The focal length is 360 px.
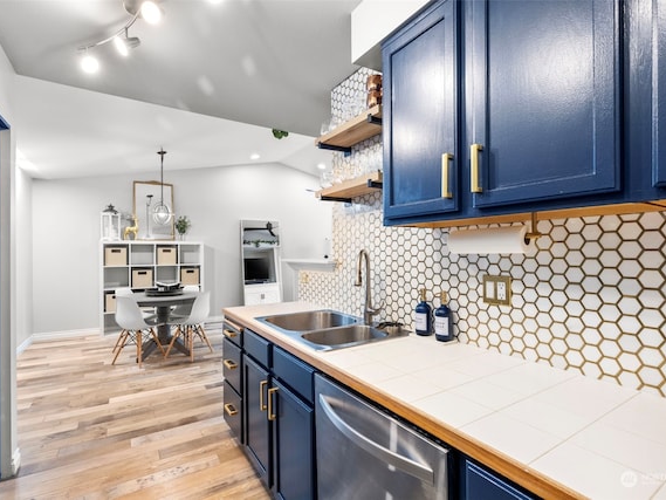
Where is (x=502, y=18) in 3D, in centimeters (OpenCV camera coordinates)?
(50, -69, 106)

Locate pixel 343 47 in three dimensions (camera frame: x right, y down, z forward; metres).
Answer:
(0.06, -1.16, 2.05)

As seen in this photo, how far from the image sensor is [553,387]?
3.55 feet

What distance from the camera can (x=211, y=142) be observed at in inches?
202

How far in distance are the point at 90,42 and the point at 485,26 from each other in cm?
211

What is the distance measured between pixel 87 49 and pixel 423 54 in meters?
1.93

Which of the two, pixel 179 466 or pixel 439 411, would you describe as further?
pixel 179 466

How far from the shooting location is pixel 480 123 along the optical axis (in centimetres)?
113

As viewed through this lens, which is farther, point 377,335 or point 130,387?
point 130,387

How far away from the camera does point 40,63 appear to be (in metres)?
2.19

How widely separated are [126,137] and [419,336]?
428 cm

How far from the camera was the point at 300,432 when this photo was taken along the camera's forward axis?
152 centimetres

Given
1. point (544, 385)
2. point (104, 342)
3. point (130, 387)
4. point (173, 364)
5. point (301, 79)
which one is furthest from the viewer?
point (104, 342)

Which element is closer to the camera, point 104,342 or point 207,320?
point 104,342

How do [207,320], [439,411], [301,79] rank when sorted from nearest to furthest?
[439,411]
[301,79]
[207,320]

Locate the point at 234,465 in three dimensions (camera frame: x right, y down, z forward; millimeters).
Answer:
(-604, 1323, 2192)

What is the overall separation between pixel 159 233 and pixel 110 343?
194 centimetres

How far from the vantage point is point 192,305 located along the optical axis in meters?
4.59

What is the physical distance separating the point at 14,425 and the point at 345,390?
218 cm

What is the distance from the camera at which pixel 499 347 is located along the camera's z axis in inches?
56.0

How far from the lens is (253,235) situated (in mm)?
7021

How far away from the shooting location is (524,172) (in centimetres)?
101

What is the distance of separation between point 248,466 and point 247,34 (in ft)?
8.26
